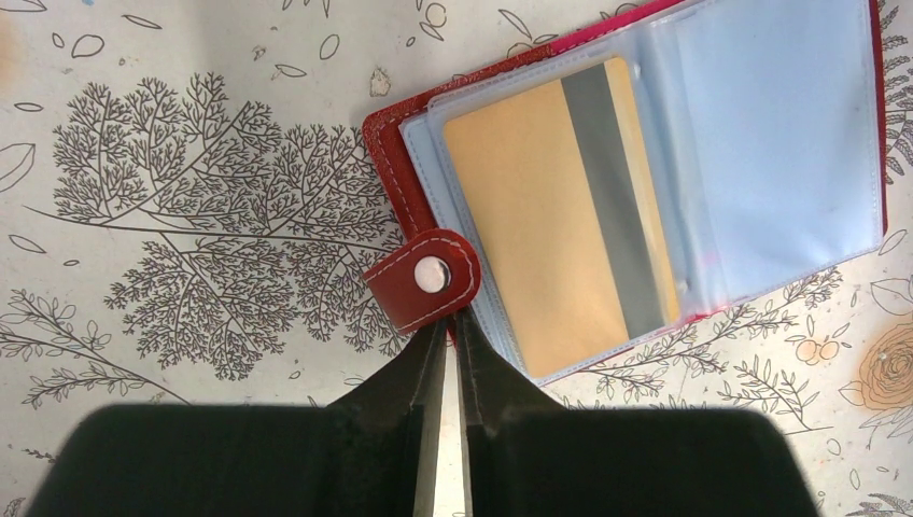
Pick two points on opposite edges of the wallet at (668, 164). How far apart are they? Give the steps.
Actual size ≈ 16.5 cm
Edges: (367, 282), (883, 81)
Size in the image = √((883 − 367)² + (282 − 81)²) = 554 px
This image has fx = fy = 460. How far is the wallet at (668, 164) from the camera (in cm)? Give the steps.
Distance = focal length × actual size ÷ size in the image = 460 × 16.5 ÷ 554 = 13.7 cm
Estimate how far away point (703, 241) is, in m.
0.146
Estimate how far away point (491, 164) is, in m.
0.128
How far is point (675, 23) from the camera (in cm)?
12.6
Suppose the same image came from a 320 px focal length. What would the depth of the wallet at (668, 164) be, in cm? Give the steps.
Distance = focal length × actual size ÷ size in the image = 320 × 16.5 ÷ 554 = 9.5 cm
